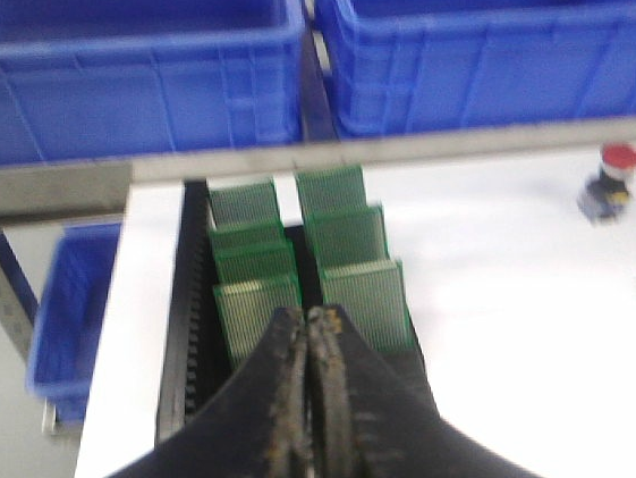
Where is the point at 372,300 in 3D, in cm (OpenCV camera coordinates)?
(3.9, 4.4, 40.3)

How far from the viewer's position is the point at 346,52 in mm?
566

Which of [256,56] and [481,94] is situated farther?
[481,94]

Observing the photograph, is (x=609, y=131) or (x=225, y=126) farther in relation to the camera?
(x=609, y=131)

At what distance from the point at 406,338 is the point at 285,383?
34.2cm

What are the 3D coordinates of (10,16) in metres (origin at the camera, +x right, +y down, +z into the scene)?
(-0.423, -0.306, 0.751)

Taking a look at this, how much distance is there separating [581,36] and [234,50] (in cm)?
34.9

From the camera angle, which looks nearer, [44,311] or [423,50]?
[423,50]

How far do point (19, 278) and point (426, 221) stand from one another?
67.6cm

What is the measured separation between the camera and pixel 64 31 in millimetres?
777

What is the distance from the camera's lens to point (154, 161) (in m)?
0.604

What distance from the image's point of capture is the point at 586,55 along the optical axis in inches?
23.04

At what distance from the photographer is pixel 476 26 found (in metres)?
0.536

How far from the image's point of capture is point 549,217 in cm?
57.8

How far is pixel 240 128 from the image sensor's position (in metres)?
0.596

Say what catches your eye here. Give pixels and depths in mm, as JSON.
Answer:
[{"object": "boards", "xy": [369, 299], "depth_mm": 402}]

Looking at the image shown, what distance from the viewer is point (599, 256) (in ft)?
1.763

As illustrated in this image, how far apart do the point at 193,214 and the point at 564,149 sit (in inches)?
18.02
